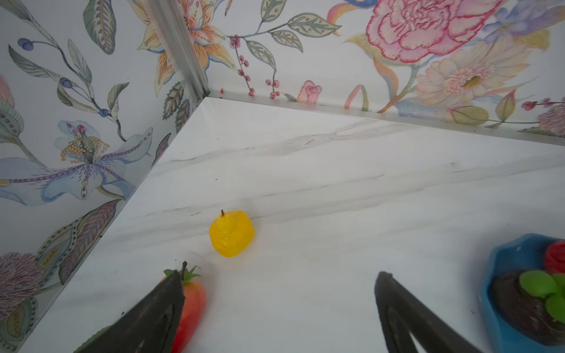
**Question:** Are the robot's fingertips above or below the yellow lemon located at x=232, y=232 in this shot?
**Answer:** below

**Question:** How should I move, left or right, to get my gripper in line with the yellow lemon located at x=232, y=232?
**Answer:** left

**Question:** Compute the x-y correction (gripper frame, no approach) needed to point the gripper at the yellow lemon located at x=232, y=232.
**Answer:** 57 millimeters to the left and 79 millimeters down

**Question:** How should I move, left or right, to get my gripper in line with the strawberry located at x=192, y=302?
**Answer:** left

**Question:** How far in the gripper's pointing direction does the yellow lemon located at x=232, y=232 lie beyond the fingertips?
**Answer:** 118 millimeters

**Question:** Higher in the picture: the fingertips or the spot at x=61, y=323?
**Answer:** the fingertips

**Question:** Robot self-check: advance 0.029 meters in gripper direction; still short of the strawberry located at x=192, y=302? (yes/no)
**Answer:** yes

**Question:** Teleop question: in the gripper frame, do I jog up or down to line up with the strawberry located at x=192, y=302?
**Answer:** down

